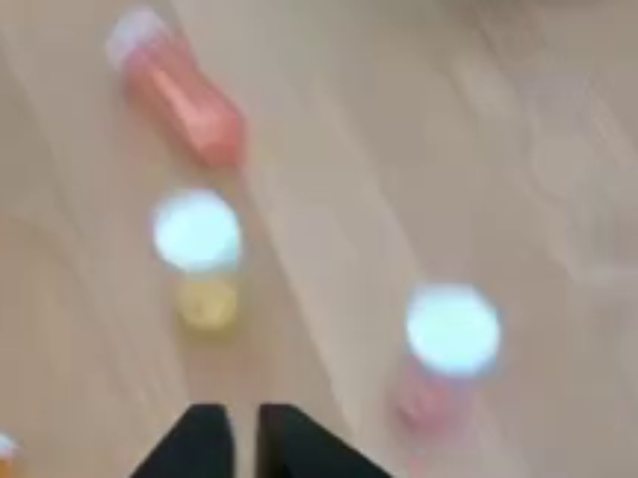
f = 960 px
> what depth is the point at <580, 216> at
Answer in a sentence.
Relative to the camera, the point at <580, 216> sits at a depth of 14.6 inches.
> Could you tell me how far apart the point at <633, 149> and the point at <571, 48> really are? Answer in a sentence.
Measured point to point, the point at <633, 149> and the point at <571, 48> are 2.0 inches apart.
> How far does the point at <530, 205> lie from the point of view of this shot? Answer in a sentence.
In this image, the depth of the point at <530, 205> is roughly 14.7 inches.
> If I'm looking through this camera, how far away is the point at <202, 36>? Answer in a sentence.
The point at <202, 36> appears at a camera distance of 16.0 inches.
